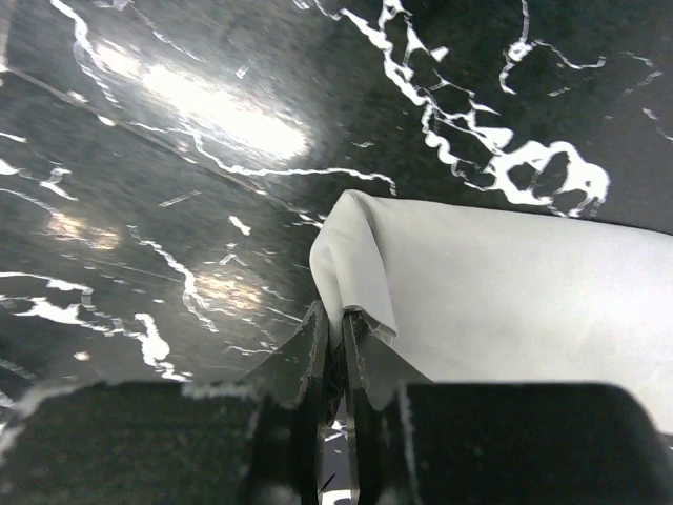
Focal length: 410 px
Along the viewing direction, how far away is the underwear located at [506, 296]?
(A) 3.3 cm
(B) 7.1 cm
(C) 15.5 cm
C
Along the viewing direction, how far away is the point at [486, 256]?
(A) 27.0 cm
(B) 14.9 cm
B
Along the viewing direction, how far away is the point at [351, 102]?
(A) 13.5 cm
(B) 29.6 cm
A
Along the viewing direction, how far away is the point at [594, 51]?
(A) 28.4 cm
(B) 13.1 cm
B
Along the viewing direction, how far away is the point at [122, 263]?
(A) 15.2 cm
(B) 7.0 cm
A
